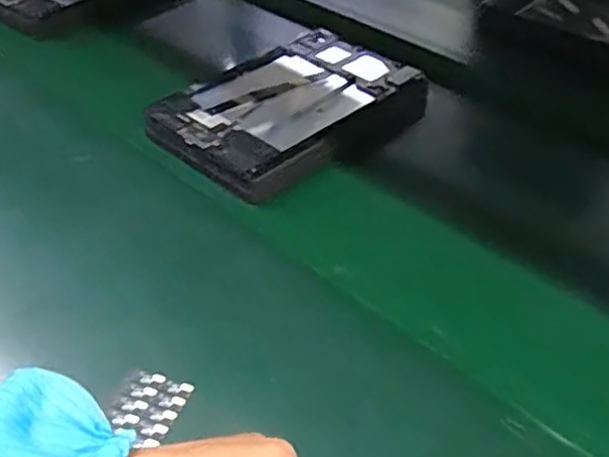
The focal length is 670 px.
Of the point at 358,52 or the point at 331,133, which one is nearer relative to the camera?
the point at 331,133

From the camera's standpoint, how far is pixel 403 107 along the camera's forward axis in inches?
25.27

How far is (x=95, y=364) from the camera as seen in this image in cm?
43.3

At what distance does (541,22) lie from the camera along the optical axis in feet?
2.54

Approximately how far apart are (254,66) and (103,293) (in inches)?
12.24

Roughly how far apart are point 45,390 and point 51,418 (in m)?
0.01

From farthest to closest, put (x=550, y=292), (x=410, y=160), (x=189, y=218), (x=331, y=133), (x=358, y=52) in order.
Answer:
1. (x=410, y=160)
2. (x=358, y=52)
3. (x=331, y=133)
4. (x=189, y=218)
5. (x=550, y=292)

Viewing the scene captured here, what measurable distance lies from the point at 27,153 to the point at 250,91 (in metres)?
0.21

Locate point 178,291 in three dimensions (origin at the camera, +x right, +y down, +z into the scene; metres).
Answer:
(-0.089, 0.045, 0.479)

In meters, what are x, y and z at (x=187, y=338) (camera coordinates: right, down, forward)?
(-0.078, 0.073, 0.448)

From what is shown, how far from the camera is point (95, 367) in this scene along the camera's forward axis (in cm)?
43.2

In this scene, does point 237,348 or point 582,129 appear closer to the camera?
point 237,348

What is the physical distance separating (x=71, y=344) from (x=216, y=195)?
6.66 inches

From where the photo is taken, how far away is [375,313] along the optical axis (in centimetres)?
46.7

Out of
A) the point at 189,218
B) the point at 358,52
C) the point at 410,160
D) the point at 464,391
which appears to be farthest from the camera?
the point at 410,160

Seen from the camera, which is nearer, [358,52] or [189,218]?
[189,218]

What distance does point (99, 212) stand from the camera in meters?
0.54

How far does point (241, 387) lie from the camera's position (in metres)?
0.42

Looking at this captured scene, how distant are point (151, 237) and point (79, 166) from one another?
115mm

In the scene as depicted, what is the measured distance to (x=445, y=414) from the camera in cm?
40.7

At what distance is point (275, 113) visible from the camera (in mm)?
624

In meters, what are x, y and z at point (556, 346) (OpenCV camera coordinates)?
(0.166, 0.078, 0.435)

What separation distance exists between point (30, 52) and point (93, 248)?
0.40 meters
